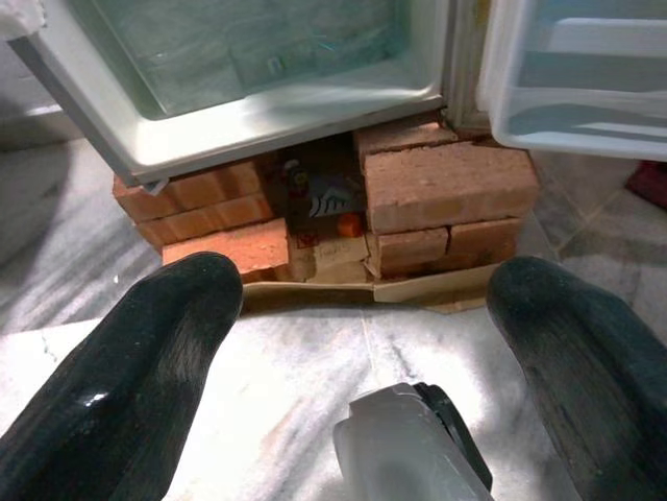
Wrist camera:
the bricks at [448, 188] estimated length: 21 cm
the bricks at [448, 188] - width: 11 cm
